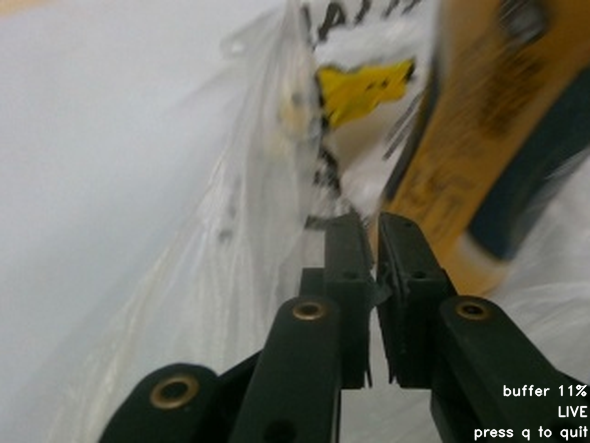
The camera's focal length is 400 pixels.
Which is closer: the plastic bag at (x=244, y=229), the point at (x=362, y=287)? The point at (x=362, y=287), I think.
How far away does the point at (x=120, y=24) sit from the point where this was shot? Around 11.2 inches.
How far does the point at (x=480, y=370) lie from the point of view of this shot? That's 2.1 inches.
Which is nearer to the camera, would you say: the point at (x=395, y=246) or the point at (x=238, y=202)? I'd say the point at (x=395, y=246).
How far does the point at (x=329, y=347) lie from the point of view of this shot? Maybe 2.4 inches.
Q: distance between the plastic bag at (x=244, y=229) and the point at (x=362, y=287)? The distance is about 4.7 inches.
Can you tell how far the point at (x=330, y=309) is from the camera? 2.7 inches from the camera.
